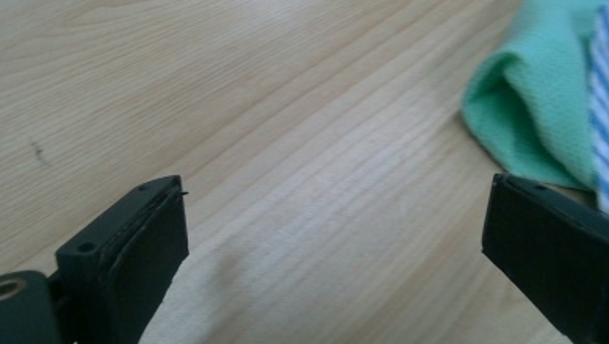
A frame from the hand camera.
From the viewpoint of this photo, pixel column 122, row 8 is 7.1 in away.
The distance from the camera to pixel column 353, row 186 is 5.8 in.
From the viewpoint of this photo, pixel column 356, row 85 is 6.6 in away.
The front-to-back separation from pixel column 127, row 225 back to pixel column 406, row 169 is 3.3 in.
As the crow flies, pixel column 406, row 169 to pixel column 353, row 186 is 1.0 in.
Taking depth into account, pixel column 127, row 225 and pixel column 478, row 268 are 5.0 in apart.
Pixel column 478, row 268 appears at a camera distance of 5.3 in.
